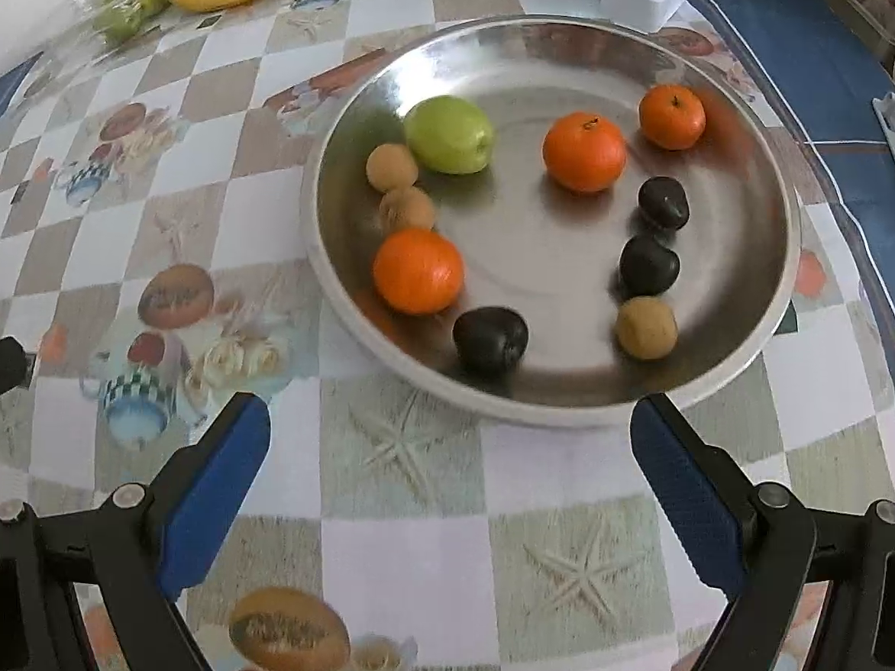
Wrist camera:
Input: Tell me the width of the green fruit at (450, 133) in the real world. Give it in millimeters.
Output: That'd be about 45 millimeters.
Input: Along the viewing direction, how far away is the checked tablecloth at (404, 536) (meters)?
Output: Its depth is about 0.160 meters.
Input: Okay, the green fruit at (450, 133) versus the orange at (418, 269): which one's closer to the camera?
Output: The orange is nearer.
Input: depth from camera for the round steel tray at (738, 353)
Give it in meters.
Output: 0.147 meters.
